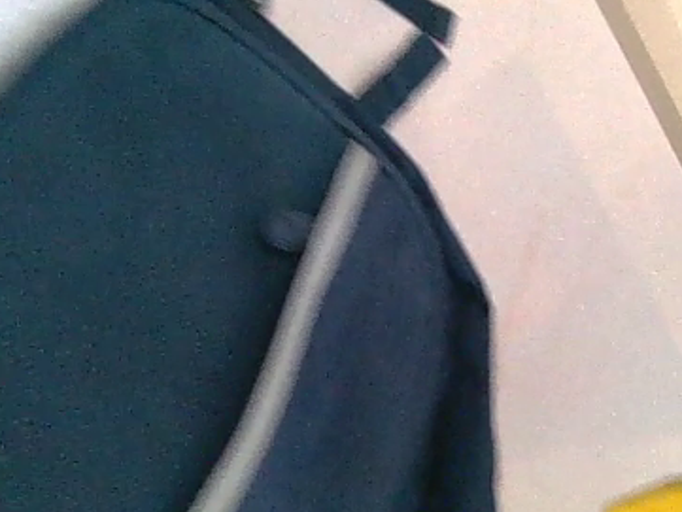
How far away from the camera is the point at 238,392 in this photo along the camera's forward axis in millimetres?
222

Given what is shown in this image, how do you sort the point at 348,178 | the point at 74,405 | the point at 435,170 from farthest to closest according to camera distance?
the point at 435,170
the point at 348,178
the point at 74,405

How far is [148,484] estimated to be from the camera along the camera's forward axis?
0.665 ft

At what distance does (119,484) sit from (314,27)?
0.272 metres

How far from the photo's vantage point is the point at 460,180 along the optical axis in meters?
0.425

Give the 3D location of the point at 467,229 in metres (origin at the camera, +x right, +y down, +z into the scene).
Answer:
(0.071, -0.015, 0.417)

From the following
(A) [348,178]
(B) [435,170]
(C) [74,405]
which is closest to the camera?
(C) [74,405]

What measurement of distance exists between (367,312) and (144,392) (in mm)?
83

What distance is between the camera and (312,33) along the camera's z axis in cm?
39.6

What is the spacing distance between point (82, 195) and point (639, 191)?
1.376 feet

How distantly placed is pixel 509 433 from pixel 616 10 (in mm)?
367

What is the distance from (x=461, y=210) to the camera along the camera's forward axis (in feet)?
1.376

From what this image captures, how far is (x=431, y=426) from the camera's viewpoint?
0.922ft

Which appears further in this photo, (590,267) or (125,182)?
(590,267)

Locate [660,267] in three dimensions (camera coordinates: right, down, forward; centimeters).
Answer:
(22.4, 0.8, 50.8)

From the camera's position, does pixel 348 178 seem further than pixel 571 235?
No

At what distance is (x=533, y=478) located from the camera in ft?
1.281

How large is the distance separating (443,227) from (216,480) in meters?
0.140

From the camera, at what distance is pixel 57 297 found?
8.02 inches

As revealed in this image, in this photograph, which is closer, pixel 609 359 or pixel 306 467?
pixel 306 467

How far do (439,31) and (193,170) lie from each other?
0.262 meters

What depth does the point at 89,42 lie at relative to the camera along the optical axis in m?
0.234

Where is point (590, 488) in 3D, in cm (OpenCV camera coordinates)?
(14.4, 13.4, 41.1)
